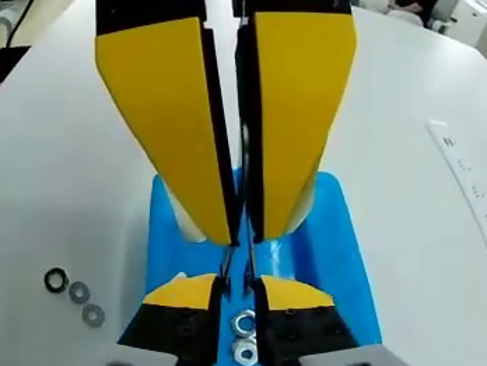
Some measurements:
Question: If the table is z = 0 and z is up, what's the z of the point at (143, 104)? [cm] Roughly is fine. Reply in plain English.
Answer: Its height is 16cm.

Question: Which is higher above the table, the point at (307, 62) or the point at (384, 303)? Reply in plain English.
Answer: It's the point at (307, 62).

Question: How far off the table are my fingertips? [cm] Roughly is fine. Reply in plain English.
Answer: The drop is 7cm.

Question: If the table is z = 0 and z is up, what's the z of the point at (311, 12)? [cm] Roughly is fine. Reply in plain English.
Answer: It's 18cm up.

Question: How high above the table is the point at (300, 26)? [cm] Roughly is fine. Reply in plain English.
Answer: Its height is 18cm.

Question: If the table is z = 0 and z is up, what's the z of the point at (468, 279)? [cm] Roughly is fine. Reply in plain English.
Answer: Its height is 0cm.

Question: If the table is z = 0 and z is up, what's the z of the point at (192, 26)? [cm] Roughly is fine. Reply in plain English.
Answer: Its height is 17cm.

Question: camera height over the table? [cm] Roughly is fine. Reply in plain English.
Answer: It's 20cm up.

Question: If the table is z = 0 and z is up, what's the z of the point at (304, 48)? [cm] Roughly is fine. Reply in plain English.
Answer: It's 17cm up.

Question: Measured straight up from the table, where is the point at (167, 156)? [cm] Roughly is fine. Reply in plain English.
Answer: It's 15cm up.

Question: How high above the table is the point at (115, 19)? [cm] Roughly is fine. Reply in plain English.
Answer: Its height is 17cm.

